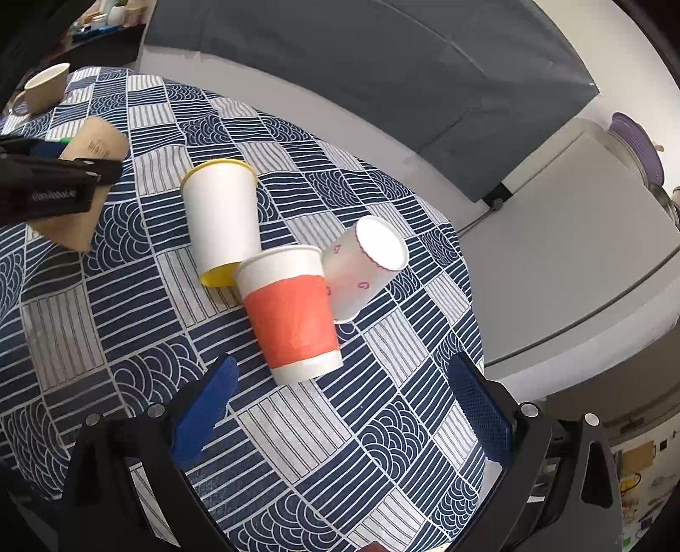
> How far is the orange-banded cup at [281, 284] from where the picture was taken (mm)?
About 168 mm
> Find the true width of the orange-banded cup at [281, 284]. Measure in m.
About 0.058 m
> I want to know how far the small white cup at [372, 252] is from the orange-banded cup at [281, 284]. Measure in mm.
About 70 mm
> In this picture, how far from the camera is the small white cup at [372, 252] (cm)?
About 19.0 cm
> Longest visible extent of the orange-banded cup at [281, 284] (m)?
About 0.090 m
